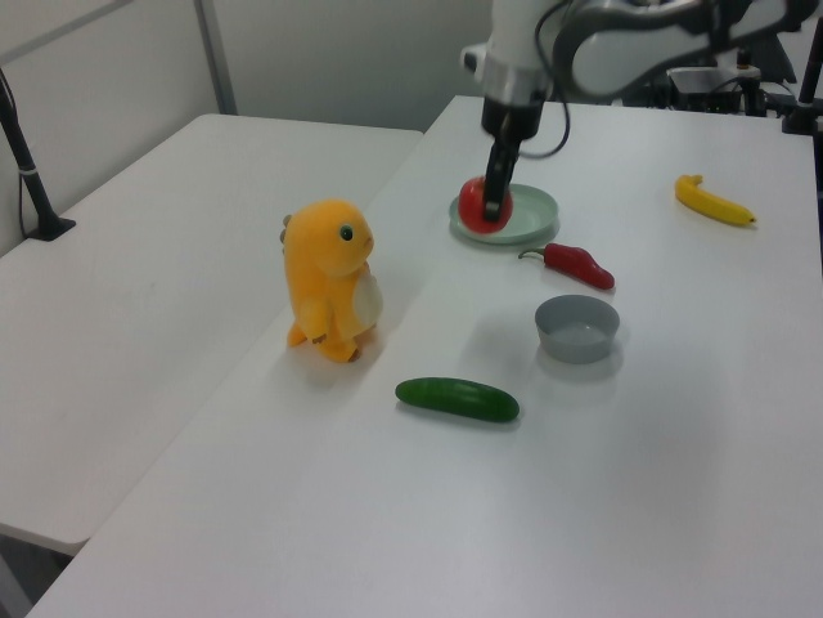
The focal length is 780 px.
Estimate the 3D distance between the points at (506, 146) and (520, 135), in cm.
2.2
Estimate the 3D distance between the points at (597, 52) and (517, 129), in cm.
19.2
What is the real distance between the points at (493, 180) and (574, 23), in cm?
24.2
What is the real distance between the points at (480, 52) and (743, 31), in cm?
31.0
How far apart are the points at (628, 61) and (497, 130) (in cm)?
21.8
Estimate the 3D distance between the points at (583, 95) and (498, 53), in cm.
13.3
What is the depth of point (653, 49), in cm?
79.5
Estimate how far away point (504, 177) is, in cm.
98.7
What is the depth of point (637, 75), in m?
0.812
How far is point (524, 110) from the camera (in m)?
0.964
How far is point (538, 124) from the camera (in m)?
0.993
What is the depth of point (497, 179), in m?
0.994
